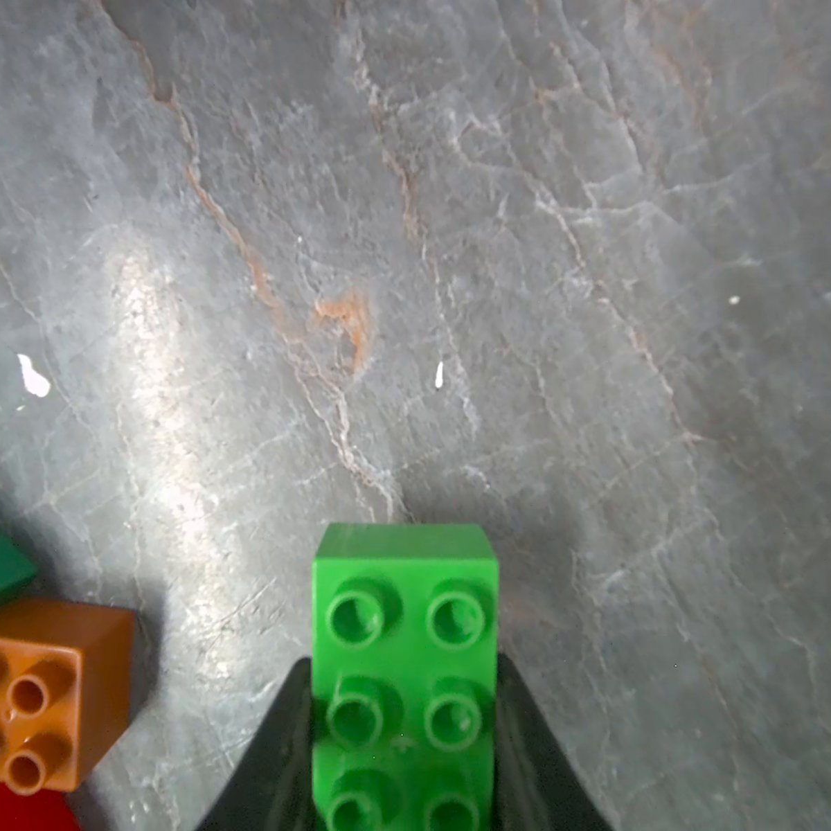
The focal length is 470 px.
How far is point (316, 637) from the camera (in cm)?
7.8
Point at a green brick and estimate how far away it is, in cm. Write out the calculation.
Position in the image: (402, 581)
Edges: (312, 677), (495, 678)
Span in pixels = sqrt((495 - 312)**2 + (678 - 677)**2) = 183 px
Physical span ~ 3.1 cm
Depth = focal length * physical span / span in pixels = 470 * 3.1 / 183 = 8.0 cm
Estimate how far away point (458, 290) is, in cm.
11.4
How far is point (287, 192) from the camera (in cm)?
11.5
